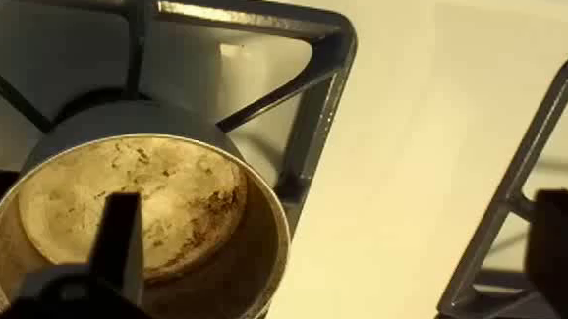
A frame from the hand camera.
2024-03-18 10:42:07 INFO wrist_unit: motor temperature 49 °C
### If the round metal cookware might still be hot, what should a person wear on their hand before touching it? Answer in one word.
Mitt

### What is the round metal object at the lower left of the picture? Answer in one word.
Pot

### please estimate depth for the dark metal grate at (249, 17)
40.8 cm

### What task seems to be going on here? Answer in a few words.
Handling cookware on a stove

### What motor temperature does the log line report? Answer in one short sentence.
The log reports a motor temperature of 49 °C.

